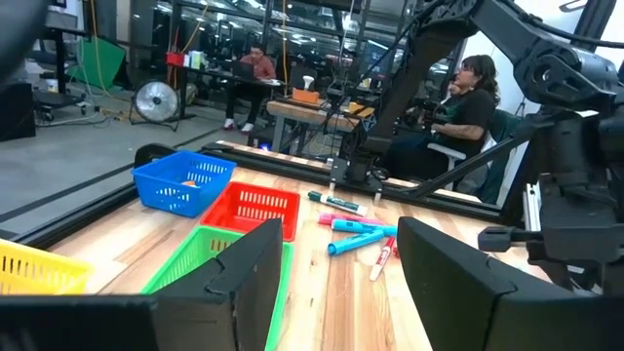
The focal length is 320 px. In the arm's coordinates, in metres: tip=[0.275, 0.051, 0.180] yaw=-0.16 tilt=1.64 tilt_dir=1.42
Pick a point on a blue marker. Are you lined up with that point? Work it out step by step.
Blue marker: pixel (363, 239)
Going straight down, the gripper lands: below the picture
Offset right in the picture ~ 0.091 m
Offset up in the picture ~ 0.352 m
Picture right, in the arm's axes = (cos(yaw), sin(yaw)) = (cos(-0.16), sin(-0.16)) = (0.987, -0.159)
Picture up, in the arm's axes = (-sin(yaw), cos(yaw)) = (0.159, 0.987)
Move = offset right * picture right + offset up * picture up = 0.091 * (0.987, -0.159) + 0.352 * (0.159, 0.987) = (0.146, 0.333) m
New position = tip + move = (0.275, 0.051) + (0.146, 0.333) = (0.421, 0.384) m
Length of the move = sqrt(0.146**2 + 0.333**2) = 0.364 m
Lined up (within 0.02 m)? 0.364 >= 0.02, so no
